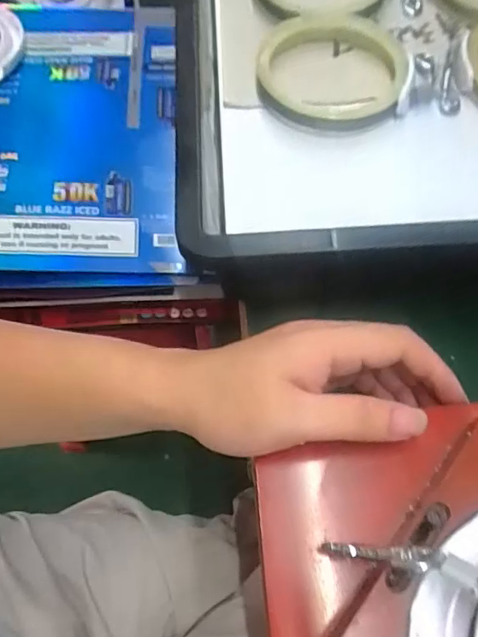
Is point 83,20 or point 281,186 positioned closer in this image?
point 281,186

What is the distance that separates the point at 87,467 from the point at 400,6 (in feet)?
3.216

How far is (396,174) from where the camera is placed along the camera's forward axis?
1.415 ft

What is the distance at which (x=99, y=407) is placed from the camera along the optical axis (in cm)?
27.2

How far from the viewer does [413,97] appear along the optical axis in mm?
421

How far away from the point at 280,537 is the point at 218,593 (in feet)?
0.726

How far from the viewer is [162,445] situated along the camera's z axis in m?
1.073

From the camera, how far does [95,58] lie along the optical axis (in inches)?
24.55

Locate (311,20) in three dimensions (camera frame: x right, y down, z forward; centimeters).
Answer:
(6.7, -25.0, 46.7)

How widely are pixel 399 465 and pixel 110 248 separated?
1.203 feet

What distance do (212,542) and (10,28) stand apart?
587mm

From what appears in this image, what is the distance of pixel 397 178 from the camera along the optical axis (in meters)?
0.432

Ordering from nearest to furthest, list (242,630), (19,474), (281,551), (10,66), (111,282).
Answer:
(281,551) < (242,630) < (111,282) < (10,66) < (19,474)

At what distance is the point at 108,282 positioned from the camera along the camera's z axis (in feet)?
1.667

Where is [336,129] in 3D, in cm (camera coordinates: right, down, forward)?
(8.1, -14.6, 41.7)

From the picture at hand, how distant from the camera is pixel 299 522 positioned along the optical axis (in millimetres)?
228

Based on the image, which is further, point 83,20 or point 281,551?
point 83,20

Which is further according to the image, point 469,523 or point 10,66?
point 10,66

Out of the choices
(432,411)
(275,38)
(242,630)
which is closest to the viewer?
(432,411)

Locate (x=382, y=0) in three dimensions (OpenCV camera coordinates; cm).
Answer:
(13.2, -27.8, 48.1)

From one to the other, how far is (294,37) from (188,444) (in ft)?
2.688

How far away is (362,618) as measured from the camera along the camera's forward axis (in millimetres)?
180

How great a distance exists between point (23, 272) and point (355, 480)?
15.18 inches
